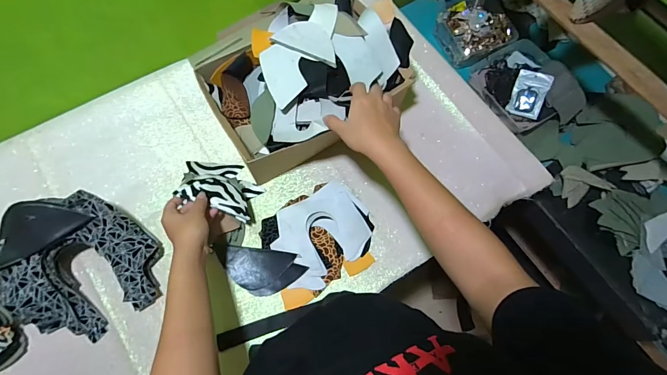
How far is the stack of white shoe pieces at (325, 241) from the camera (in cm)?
58.1
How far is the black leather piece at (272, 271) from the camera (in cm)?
56.7
